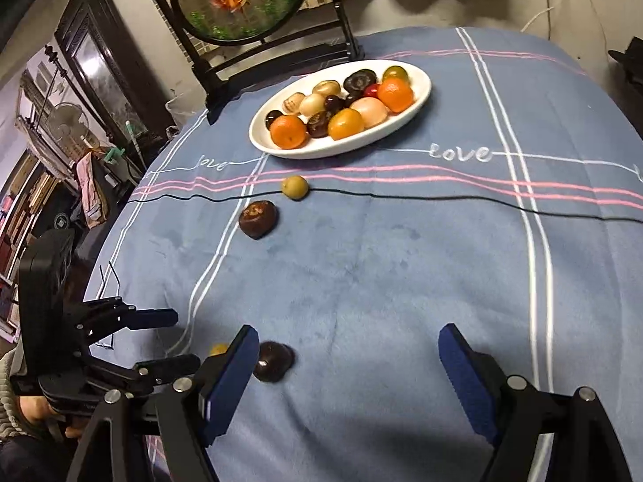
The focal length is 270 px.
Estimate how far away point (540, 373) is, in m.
0.13
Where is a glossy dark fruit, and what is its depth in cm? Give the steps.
Pixel: (259, 217)
Endpoints: (242, 231), (275, 205)
Apparent size = √((275 - 242)² + (231 - 205)²) = 42 px
Real size ≈ 4.3 cm
Depth = focal length × real size / apparent size = 270 × 4.3 / 42 = 27.6 cm
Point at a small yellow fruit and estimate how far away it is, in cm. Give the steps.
Pixel: (293, 187)
Endpoints: (281, 188), (309, 188)
Apparent size = 309 - 281 = 28 px
Real size ≈ 2.9 cm
Depth = focal length × real size / apparent size = 270 × 2.9 / 28 = 28.0 cm
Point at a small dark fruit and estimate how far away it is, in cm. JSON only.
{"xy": [318, 121], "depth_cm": 30.5}
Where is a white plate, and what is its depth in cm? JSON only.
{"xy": [315, 148], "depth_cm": 26.3}
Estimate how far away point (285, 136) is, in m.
0.30
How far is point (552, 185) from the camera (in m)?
0.19
